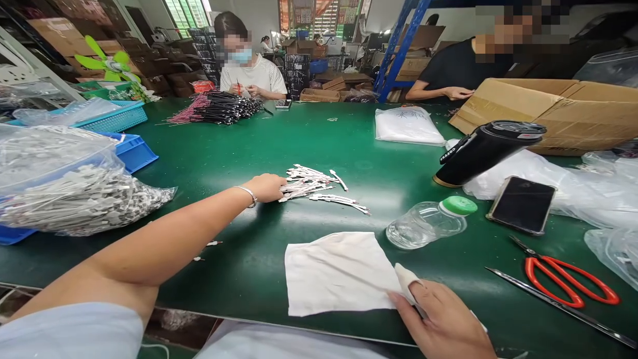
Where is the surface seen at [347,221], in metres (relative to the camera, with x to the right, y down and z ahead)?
(0.057, 0.116, 0.348)

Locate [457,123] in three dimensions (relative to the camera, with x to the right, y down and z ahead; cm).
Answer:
(57.3, -31.0, 76.4)

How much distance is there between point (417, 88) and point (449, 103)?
0.716ft

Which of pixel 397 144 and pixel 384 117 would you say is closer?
pixel 397 144

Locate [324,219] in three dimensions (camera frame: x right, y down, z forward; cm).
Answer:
(1.0, 11.2, 34.9)

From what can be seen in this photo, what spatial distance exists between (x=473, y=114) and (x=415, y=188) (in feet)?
1.741

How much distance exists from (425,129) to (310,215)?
646 millimetres

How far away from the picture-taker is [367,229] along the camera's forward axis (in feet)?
1.100

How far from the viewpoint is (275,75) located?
3.416 ft

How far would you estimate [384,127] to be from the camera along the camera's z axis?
687mm

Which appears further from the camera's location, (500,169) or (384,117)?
(384,117)

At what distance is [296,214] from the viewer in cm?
35.5

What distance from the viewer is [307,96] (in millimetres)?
1786

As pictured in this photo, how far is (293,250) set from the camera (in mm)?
282

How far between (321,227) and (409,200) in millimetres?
238

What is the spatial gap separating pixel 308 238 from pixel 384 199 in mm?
219

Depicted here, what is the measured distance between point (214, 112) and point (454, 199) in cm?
91.7

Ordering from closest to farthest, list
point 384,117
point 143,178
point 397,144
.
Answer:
point 143,178, point 397,144, point 384,117

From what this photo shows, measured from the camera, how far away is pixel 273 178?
321 mm

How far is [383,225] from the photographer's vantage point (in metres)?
0.347

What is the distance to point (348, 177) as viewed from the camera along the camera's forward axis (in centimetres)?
46.3

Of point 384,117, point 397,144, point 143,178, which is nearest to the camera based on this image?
point 143,178
